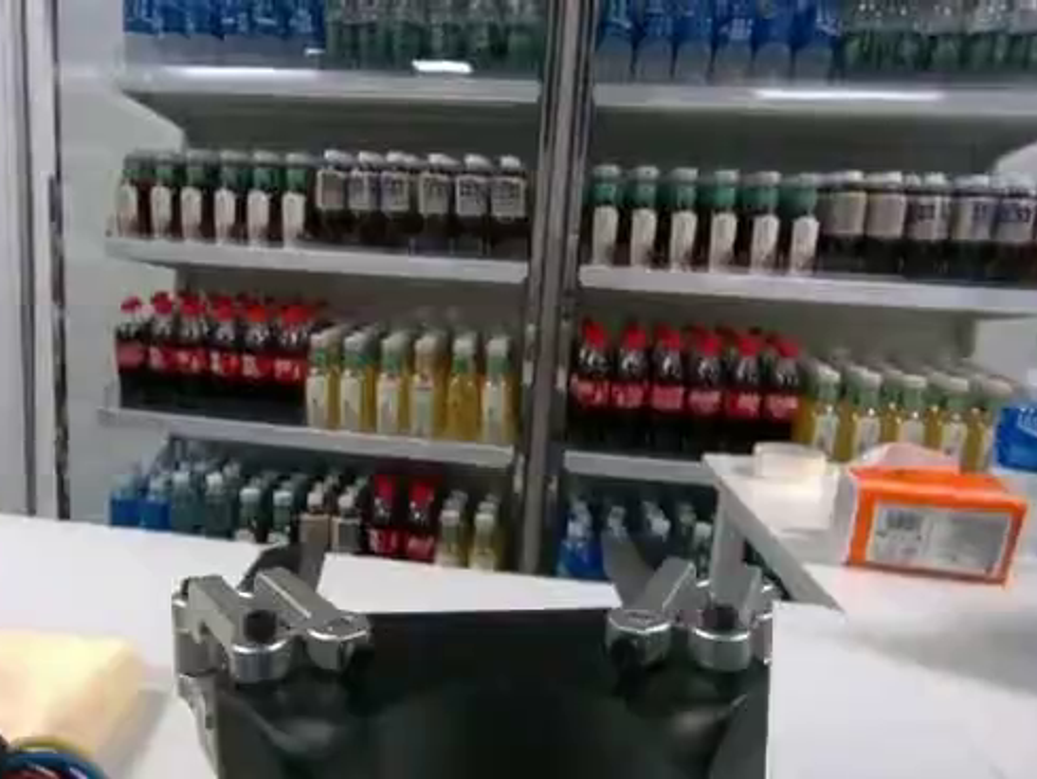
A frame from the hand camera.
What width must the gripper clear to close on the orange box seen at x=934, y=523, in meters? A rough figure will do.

Edge to edge, the orange box seen at x=934, y=523 spans 0.11 m.

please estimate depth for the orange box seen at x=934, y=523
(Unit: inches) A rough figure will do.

The distance from the camera to the orange box seen at x=934, y=523 is 27 in.

